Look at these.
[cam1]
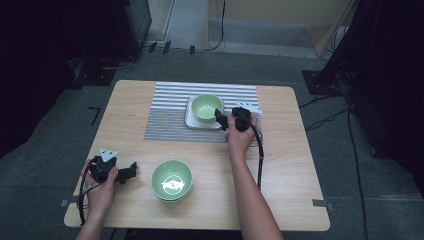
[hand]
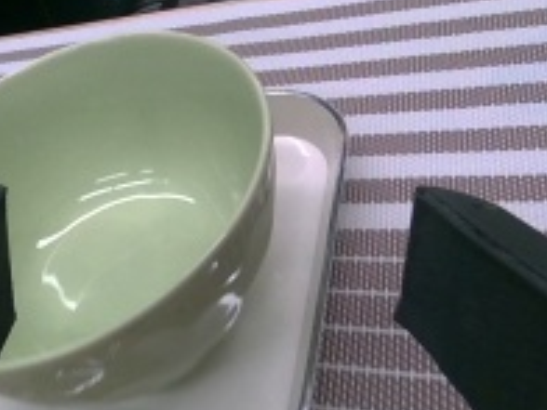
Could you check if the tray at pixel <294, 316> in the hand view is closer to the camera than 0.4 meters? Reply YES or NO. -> YES
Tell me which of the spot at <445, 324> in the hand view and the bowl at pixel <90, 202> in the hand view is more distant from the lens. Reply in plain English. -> The bowl at pixel <90, 202> in the hand view is further.
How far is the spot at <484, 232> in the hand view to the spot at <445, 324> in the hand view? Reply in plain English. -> Around 0.016 meters.
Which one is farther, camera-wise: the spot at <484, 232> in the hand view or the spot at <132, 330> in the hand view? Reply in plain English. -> The spot at <132, 330> in the hand view, by depth.
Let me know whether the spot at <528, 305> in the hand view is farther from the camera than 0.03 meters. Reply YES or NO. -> YES
